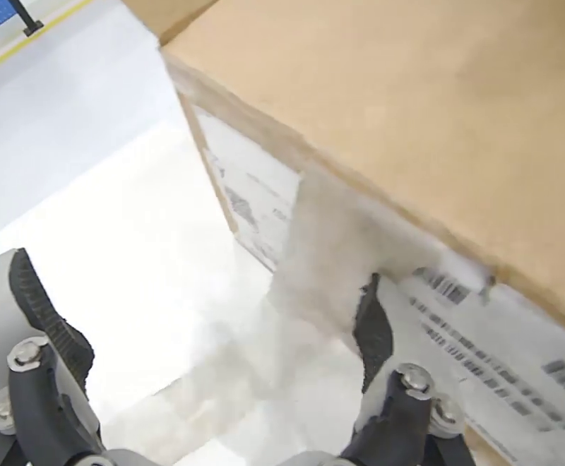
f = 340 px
From the camera, the surface at <65, 17> is more distant than the surface at <183, 397> by 182.6 cm.
The range offset of the surface at <110, 21> beyond the surface at <108, 219> is 158.0 cm.
When the surface at <8, 60> and the surface at <134, 365> are compared by distance to the camera, the closer is the surface at <134, 365>.
The direct distance between the surface at <183, 397> and the surface at <134, 365> works out to 4.7 cm.
From the viewpoint of this photo, the surface at <193, 404> is 21.2 cm away.
Measured in 3D, the distance from the surface at <8, 60> to the surface at <193, 404> is 267.6 cm.
The direct distance between the surface at <65, 17> and the surface at <110, 21> works out to 47.6 cm.
